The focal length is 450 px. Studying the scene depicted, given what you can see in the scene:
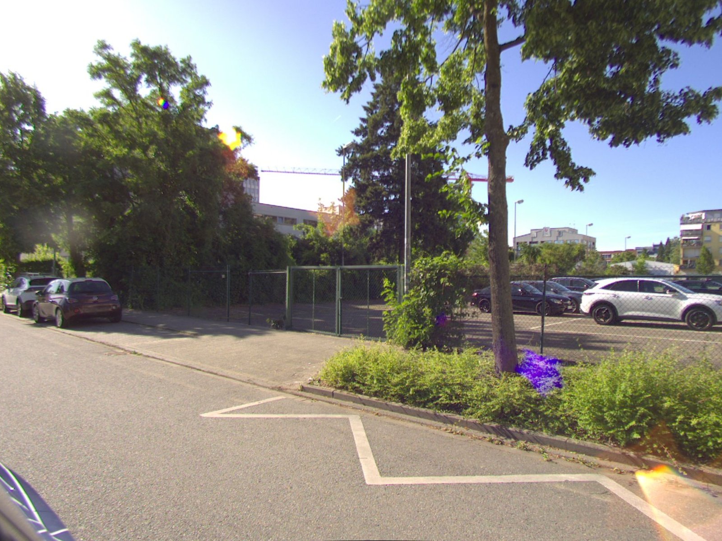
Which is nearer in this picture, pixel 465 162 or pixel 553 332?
pixel 465 162

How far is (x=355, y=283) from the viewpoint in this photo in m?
30.9

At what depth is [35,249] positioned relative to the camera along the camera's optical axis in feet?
67.3

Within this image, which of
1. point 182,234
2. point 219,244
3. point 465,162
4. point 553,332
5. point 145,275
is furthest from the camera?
point 219,244

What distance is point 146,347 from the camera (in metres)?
10.6

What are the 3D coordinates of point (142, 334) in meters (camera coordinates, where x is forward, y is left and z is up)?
(12.97, 6.14, -1.74)

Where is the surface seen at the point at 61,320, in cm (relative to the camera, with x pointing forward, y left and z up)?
(1406, 907, -147)

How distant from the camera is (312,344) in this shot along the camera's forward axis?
10543 mm

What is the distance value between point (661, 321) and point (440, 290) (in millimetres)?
9437

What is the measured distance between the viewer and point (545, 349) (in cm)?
979

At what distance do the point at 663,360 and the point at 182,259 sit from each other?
67.5 feet

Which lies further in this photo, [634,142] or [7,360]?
[7,360]

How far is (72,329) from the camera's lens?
14.2 metres

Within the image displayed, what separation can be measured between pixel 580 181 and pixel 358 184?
112 feet

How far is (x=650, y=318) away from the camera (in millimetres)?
14290

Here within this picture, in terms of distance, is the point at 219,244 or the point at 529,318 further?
the point at 219,244

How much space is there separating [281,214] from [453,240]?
24391 mm

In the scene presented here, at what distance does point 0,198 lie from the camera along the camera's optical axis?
20.5m

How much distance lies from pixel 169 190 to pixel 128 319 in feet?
25.8

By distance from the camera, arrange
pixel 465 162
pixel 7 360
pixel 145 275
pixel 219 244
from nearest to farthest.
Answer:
1. pixel 465 162
2. pixel 7 360
3. pixel 145 275
4. pixel 219 244

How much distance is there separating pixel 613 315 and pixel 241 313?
50.5ft

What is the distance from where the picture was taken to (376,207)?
3589cm

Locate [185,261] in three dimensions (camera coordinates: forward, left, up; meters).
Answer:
(22.74, 8.70, 0.45)
